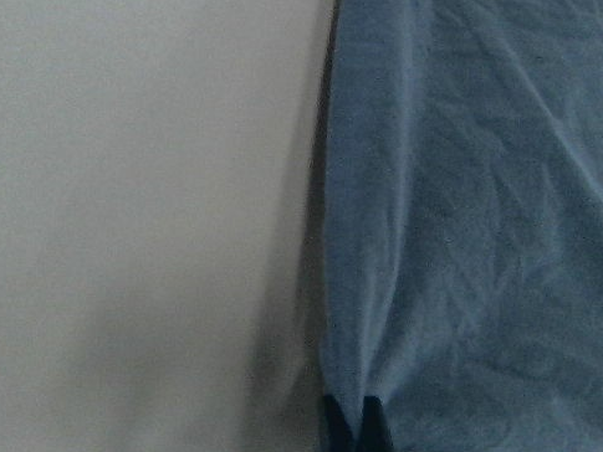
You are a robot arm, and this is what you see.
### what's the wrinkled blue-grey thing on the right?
a piece of cloth

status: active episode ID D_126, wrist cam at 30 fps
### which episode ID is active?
D_126

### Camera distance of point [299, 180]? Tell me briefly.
Approximately 0.194 m.

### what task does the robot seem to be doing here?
probably handling or folding cloth

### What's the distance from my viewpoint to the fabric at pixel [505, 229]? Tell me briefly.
0.217 m.

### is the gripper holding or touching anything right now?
looks like its dark tips are touching the fabric at the bottom edge

